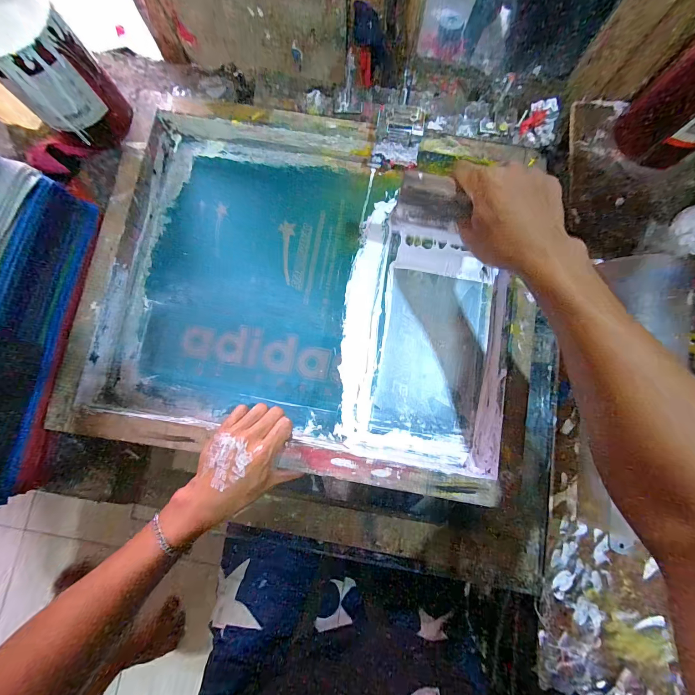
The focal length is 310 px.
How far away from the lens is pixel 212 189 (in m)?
0.45

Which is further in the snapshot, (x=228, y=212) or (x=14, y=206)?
(x=228, y=212)

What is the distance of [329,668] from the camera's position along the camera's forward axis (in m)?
0.36

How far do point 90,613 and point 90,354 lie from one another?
267mm

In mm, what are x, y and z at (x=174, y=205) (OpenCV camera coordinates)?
(-249, -204, 446)

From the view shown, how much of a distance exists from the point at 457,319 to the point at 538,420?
17.0 cm

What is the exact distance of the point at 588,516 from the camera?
38.4 centimetres

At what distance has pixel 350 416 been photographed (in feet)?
1.33

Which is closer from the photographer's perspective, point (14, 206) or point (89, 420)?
point (14, 206)

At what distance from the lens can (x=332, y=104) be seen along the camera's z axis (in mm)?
413

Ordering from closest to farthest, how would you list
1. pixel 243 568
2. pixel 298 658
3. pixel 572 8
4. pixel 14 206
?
pixel 14 206 → pixel 298 658 → pixel 243 568 → pixel 572 8

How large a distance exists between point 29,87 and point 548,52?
0.75 m

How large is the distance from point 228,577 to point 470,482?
0.35 metres

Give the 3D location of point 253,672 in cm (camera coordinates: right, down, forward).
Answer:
(-10.9, 37.6, 35.9)

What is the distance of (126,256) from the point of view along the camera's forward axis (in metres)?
0.41

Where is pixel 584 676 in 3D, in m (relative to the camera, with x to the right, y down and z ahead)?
(0.273, 0.379, 0.357)

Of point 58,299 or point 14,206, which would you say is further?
point 58,299

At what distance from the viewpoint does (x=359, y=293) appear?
42.8 cm

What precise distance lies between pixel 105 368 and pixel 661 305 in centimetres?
67.6

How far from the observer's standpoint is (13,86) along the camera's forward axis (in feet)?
1.20

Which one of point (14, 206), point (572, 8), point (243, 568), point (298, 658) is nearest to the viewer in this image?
point (14, 206)

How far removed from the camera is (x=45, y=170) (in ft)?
1.41

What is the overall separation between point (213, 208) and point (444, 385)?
1.355 feet
